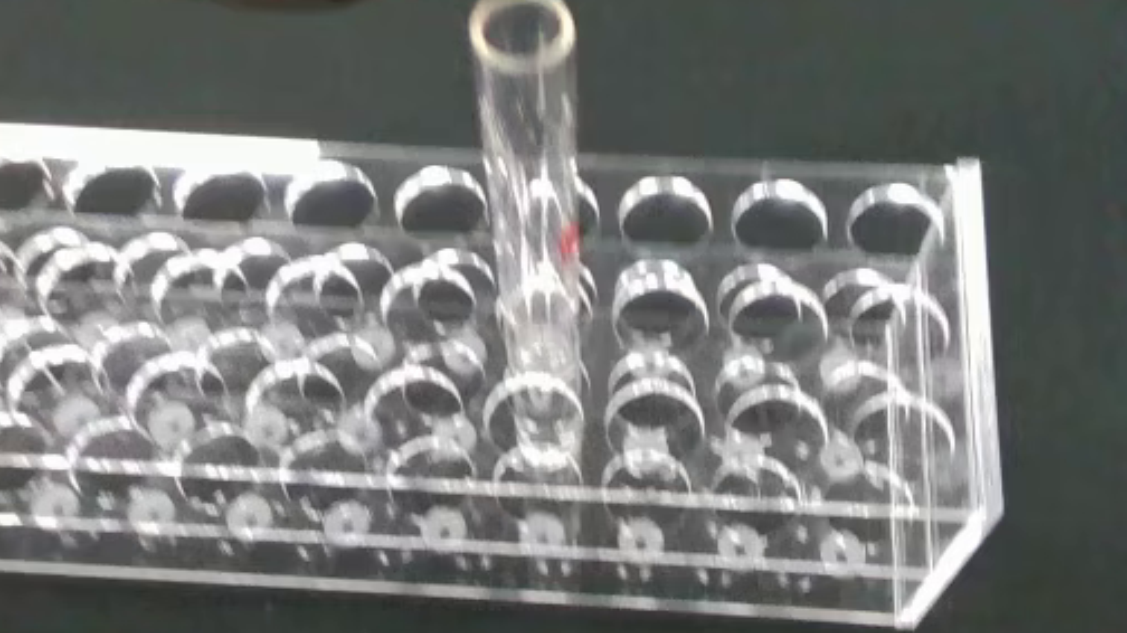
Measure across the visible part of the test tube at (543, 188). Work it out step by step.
Real size ~ 1.6 cm
Edges: (488, 189), (575, 188)
Size in the image = sqrt((575 - 488)**2 + (189 - 188)**2) = 87 px
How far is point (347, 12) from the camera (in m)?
0.41
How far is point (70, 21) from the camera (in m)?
0.41
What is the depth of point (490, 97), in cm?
21.8
